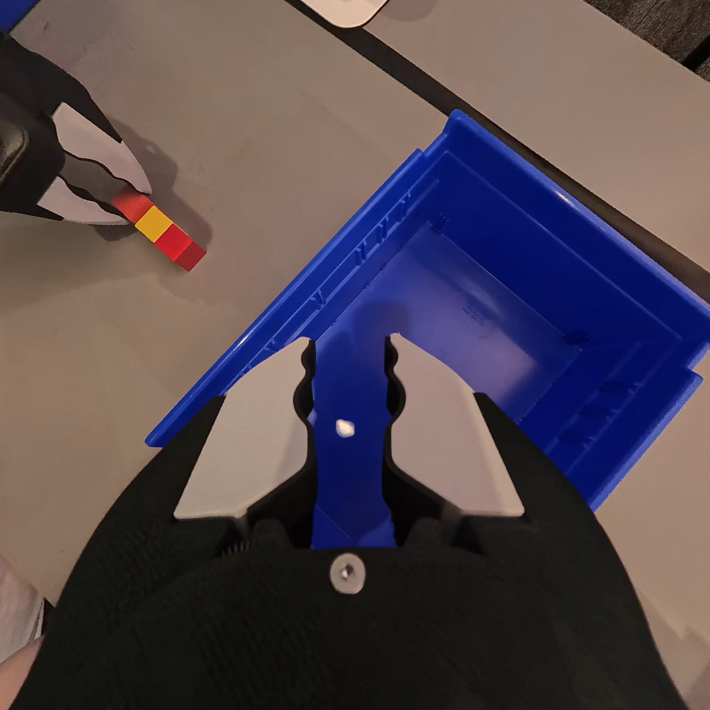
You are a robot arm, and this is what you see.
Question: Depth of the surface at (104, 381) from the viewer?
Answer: 288 millimetres

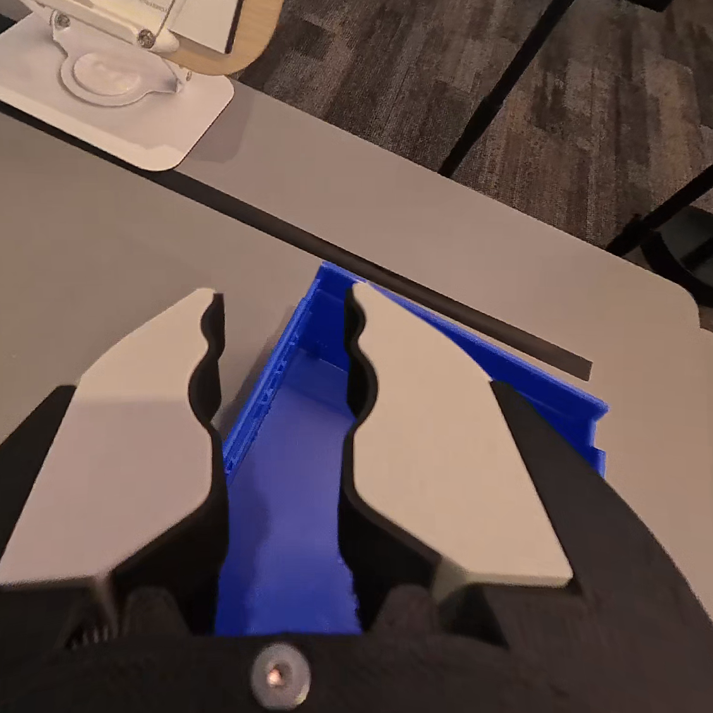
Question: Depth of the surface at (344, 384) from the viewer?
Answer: 416 millimetres

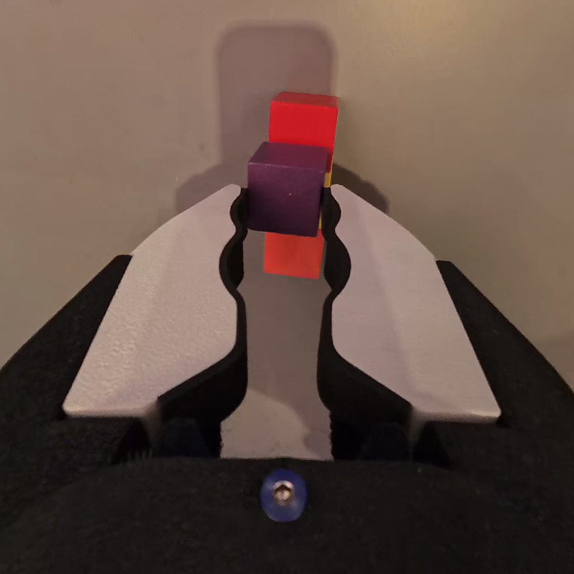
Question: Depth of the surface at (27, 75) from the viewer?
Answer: 166 millimetres

